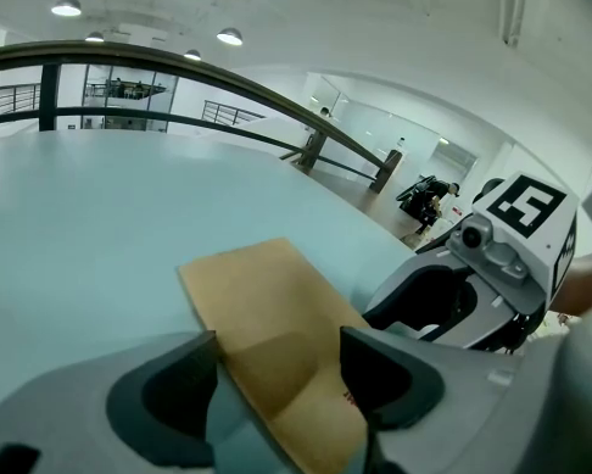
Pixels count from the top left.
1. Compute the norm of the vector from point <394, 140> to point <364, 154>. [centimeters] A rough figure will do.
323
2. Please tell me the depth of point <292, 117> as seen from the camera. [centimeters] A rough figure will do.
100
3. Estimate the camera's range to point <278, 211>. [centimeters] A rough figure will do.
31
4. how far away is point <256, 157> from the camera in this shot
[centimeters] A rough figure will do.
62
